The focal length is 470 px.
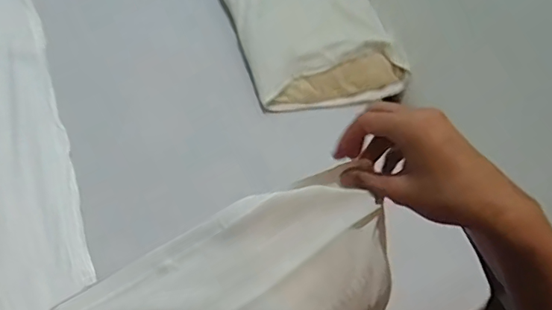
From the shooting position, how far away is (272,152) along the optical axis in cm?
111.3

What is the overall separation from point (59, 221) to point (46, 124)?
0.774 feet

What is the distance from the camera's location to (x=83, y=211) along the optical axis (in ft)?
2.970

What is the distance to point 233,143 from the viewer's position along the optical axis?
3.739ft

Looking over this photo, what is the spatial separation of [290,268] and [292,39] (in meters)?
0.890

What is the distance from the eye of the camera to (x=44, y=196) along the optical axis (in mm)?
882

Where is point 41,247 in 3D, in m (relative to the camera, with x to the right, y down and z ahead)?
(-0.428, 0.169, 0.826)

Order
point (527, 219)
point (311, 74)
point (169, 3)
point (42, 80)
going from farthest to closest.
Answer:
1. point (169, 3)
2. point (311, 74)
3. point (42, 80)
4. point (527, 219)

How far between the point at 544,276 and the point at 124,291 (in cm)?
33.4

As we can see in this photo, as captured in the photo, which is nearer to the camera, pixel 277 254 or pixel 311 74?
pixel 277 254

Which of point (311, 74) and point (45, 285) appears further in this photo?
point (311, 74)

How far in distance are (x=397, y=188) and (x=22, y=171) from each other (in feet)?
2.560

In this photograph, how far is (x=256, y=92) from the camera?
1193 millimetres

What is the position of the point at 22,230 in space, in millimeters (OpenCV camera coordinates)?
(-470, 140, 837)

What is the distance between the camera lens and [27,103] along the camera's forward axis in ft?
3.243

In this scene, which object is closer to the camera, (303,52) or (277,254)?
(277,254)

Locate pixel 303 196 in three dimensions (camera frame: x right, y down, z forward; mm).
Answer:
(24, 37, 414)

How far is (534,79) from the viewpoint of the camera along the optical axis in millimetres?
857

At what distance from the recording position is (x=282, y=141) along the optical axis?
110.4 cm

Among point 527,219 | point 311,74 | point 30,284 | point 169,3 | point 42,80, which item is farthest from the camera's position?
point 169,3

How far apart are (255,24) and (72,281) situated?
765 mm

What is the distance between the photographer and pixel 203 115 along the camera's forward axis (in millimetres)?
1155

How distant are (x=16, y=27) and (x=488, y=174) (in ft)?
3.774
